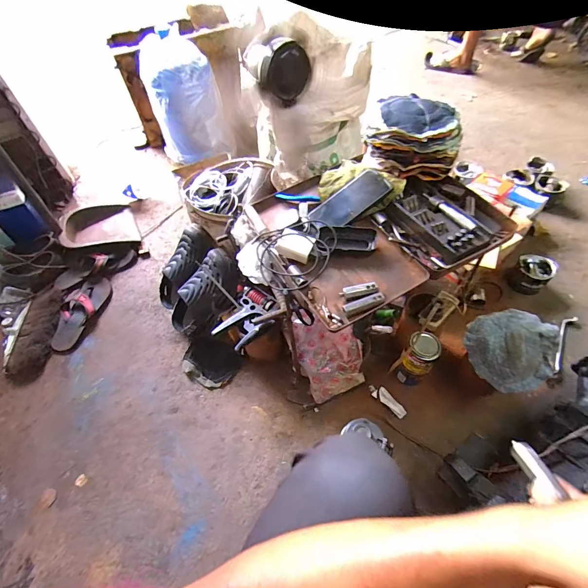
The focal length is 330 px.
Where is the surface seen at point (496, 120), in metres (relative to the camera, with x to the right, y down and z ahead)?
(0.868, -0.743, 1.420)

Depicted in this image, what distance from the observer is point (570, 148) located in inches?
52.34

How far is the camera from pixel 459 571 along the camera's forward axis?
8.09 inches

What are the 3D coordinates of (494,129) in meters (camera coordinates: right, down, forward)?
(0.841, -0.690, 1.385)

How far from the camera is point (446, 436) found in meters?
0.75

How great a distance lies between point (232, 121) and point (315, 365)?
1.12 metres

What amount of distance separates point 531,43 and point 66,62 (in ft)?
7.36

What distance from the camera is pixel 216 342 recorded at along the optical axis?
884mm

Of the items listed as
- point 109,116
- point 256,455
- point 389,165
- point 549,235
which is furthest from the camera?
point 109,116

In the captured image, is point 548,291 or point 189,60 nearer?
point 548,291

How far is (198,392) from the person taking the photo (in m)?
0.86

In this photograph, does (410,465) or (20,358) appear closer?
(410,465)

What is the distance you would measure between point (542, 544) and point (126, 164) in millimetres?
1680

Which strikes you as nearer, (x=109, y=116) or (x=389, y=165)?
(x=389, y=165)

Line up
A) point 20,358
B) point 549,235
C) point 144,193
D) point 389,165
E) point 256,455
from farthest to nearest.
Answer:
point 144,193 → point 549,235 → point 20,358 → point 256,455 → point 389,165

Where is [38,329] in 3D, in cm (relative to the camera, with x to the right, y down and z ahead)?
(-73.4, 10.3, 94.9)

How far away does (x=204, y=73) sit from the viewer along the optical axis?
118.1cm

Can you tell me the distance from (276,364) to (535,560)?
0.68 m

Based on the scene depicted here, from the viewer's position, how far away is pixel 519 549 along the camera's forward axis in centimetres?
19.6

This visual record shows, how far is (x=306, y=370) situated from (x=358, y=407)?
157 mm

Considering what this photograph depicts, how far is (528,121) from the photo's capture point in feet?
4.72

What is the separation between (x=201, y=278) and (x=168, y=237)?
1.513 feet

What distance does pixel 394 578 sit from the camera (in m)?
0.22
